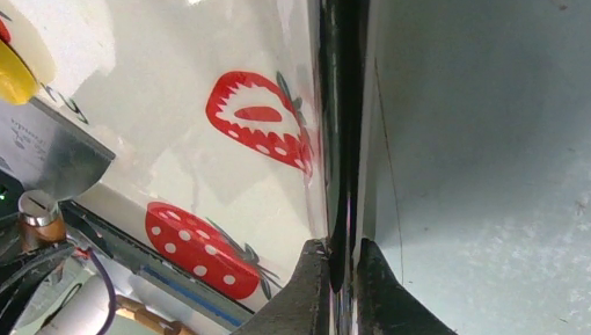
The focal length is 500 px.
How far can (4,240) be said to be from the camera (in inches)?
12.14

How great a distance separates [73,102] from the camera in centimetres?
19.4

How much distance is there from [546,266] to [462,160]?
0.04m

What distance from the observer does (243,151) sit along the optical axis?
0.464ft

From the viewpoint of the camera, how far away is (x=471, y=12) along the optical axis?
68mm

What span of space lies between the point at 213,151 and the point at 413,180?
69 mm

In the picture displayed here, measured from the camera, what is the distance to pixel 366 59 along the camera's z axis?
0.08 m

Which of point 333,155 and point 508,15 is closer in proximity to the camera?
point 508,15

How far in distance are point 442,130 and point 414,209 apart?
0.03 meters

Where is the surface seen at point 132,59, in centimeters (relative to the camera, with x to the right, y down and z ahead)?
(-4.2, -2.8, 13.7)

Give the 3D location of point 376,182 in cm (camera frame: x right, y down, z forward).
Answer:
(1.9, 0.4, 11.6)

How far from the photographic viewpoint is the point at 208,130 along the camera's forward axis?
0.472 feet

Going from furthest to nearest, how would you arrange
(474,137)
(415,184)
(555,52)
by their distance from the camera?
1. (415,184)
2. (474,137)
3. (555,52)

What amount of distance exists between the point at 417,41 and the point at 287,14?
0.02m

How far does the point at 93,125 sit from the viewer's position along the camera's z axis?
0.20 metres

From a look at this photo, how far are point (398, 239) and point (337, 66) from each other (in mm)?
64

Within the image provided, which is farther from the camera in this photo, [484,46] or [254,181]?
[254,181]

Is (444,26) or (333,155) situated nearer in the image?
(444,26)

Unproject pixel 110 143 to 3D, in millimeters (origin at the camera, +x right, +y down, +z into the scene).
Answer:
(-73, -9, 207)

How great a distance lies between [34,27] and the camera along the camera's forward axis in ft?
0.51

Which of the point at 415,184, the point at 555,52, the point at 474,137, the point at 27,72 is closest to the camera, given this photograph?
the point at 555,52

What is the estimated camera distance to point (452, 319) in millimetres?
157

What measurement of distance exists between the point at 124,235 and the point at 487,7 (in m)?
0.37
